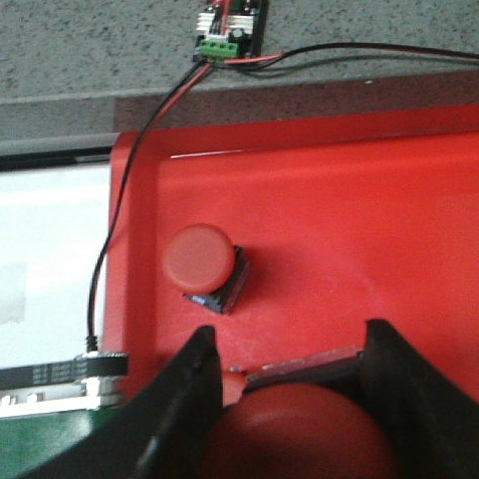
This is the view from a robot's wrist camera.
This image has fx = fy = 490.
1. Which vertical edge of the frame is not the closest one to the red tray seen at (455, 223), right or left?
left
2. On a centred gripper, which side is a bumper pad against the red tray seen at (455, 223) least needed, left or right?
left
